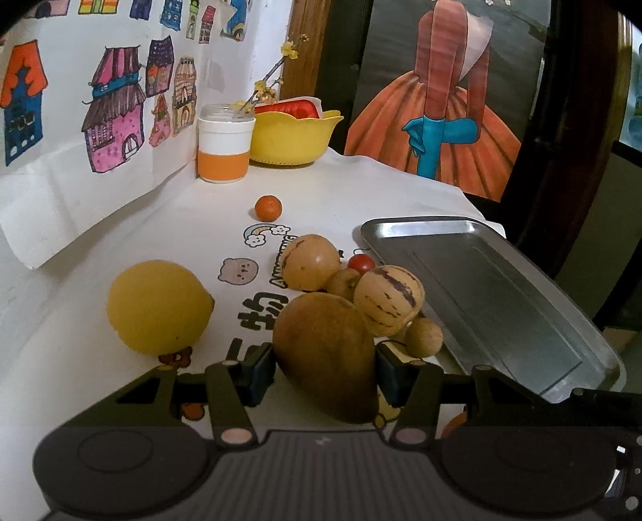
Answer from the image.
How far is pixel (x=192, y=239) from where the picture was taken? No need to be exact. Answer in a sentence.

Seen from the camera, pixel (x=192, y=239) lies at a depth of 270mm.

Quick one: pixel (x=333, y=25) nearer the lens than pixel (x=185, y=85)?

no

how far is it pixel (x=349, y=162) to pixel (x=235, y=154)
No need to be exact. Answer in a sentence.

The estimated distance from pixel (x=235, y=154) to pixel (x=349, y=162) is 278mm.

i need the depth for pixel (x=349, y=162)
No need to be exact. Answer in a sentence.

The scene depth at pixel (x=349, y=162) is 583mm.

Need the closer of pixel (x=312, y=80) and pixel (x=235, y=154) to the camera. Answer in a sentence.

Between pixel (x=312, y=80) and pixel (x=235, y=154), the one closer to the camera is pixel (x=235, y=154).

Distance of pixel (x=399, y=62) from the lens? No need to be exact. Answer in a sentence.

Relative to the camera, pixel (x=399, y=62) sits at a depth of 668mm.

